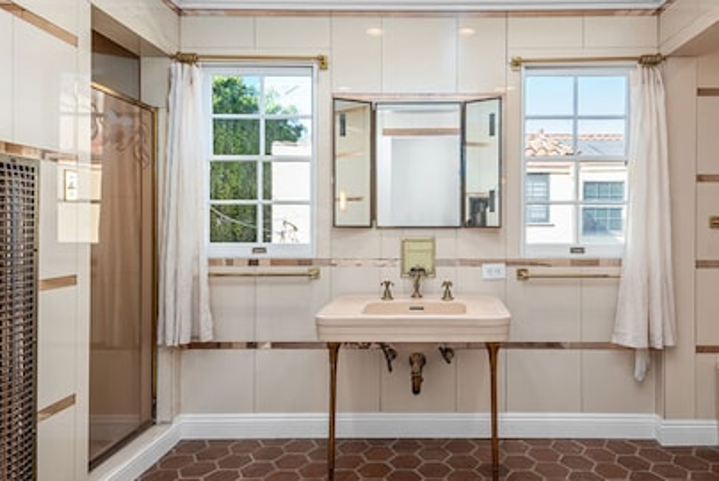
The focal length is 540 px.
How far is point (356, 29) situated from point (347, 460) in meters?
2.48

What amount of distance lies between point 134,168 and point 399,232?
1.51 metres

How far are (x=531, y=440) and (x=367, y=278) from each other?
4.53 ft

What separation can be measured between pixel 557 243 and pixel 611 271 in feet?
1.17

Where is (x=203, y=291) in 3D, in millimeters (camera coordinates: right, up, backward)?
(-873, -290, -3213)

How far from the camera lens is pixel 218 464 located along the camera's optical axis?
303cm

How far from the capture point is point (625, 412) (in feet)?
10.1

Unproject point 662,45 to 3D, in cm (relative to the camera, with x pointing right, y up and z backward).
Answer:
(178, 114, -294)

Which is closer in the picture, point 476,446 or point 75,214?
point 75,214

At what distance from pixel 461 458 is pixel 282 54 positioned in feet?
8.38

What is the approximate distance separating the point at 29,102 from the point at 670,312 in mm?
3195

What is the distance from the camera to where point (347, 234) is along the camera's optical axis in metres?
3.28

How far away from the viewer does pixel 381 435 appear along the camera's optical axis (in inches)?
129

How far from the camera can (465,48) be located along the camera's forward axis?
3152 millimetres

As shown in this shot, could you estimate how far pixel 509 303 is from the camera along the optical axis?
3168 mm

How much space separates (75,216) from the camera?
2.44 m

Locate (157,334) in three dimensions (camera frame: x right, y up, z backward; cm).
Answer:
(-115, -54, -330)

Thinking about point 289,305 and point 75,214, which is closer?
point 75,214

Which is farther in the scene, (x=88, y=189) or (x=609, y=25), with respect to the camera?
(x=609, y=25)

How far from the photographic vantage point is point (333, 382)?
8.67 feet

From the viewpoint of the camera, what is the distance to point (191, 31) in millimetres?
3345
